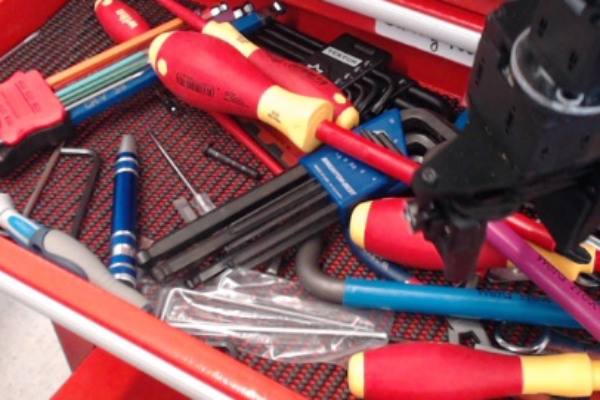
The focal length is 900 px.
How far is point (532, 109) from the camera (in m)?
0.30
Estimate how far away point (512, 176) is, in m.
0.32
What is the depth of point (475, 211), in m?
0.33
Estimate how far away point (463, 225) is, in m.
0.32
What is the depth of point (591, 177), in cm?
35.3
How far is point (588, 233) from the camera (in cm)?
37.5
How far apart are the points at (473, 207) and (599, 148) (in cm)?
5.1
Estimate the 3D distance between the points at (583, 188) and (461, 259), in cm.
6.0
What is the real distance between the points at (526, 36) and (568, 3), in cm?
3.3
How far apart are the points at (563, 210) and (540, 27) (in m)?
0.12
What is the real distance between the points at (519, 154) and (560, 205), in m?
0.08
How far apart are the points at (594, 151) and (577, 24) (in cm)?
7.6
